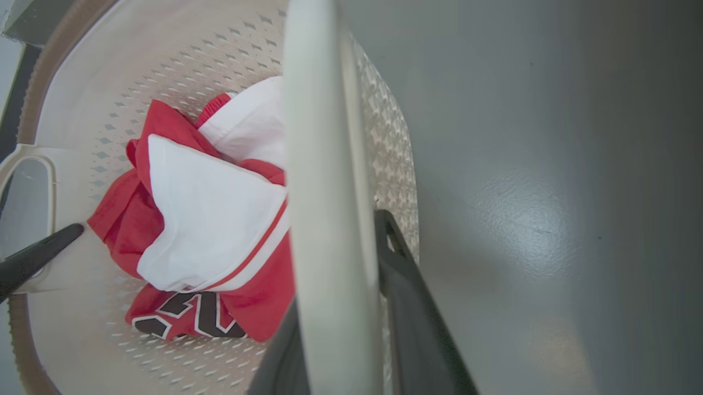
What's the camera depth reading for point (636, 191)? Measure in millimeters. Just the number. 153
Quick one: depth of point (509, 277)? Measure in millimeters. Just the number. 189
Give me the depth of point (118, 235). Measure in millimeters. Just the number. 213
Estimate how far from the lens point (641, 208) is. Measure in millimeters. Just the number. 151
Find the distance between point (422, 30) and the camera. Measure in millimeters. Just the number. 208
distance camera point (512, 326)
Measure in millimeters. Just the number. 189
What's the length of the vector from point (422, 30) to point (102, 223)? Measure in millimeters. Just the number. 303
What depth would a depth sensor at the camera report for point (102, 223)? Measure in millimeters. Just the number. 217
